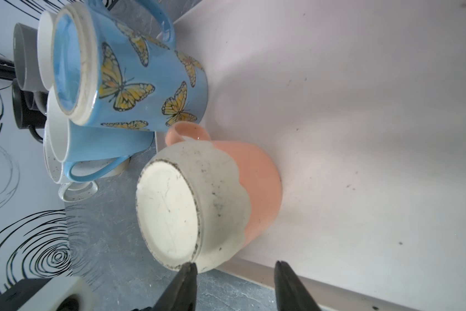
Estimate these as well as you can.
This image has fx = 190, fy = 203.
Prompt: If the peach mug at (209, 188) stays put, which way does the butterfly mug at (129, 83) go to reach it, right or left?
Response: Right.

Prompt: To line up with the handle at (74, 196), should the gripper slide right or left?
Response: Left.

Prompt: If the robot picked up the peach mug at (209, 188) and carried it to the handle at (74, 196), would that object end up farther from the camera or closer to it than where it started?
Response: Farther.

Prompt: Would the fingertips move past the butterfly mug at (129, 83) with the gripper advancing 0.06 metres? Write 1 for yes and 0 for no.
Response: 0

